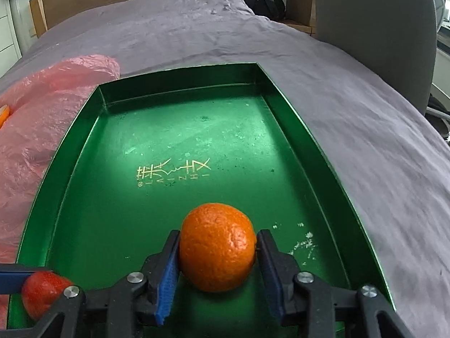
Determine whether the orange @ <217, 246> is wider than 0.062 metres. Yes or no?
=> no
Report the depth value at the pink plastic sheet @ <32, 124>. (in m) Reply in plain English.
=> The depth is 0.237 metres.
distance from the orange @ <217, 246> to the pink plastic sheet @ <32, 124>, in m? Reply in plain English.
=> roughly 0.334 metres
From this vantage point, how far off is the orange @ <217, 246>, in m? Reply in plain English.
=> I'd estimate 0.093 metres.
